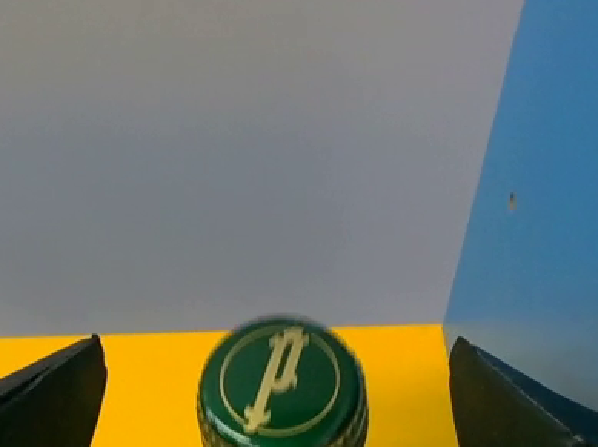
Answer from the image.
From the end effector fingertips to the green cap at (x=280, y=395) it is 5.5 cm.
